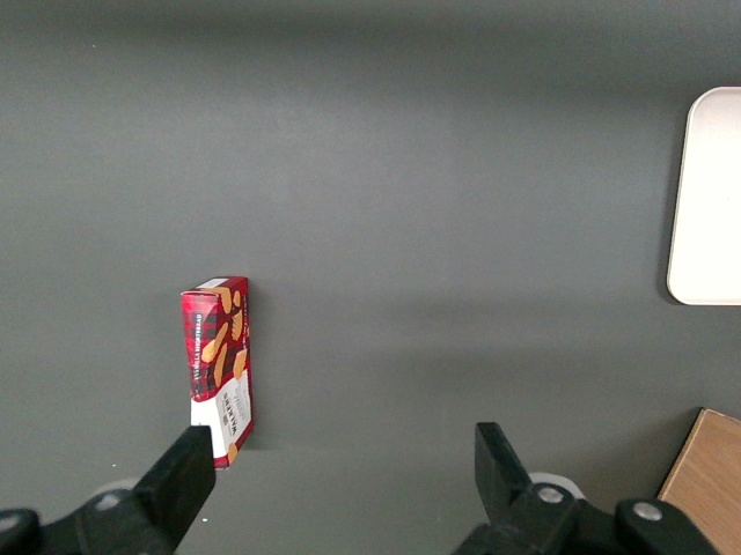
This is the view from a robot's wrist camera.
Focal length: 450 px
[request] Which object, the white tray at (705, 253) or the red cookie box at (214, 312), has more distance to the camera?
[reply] the white tray
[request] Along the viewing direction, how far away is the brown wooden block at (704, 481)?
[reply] ~0.535 meters
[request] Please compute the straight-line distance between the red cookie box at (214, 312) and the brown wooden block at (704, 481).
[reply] ~0.599 meters
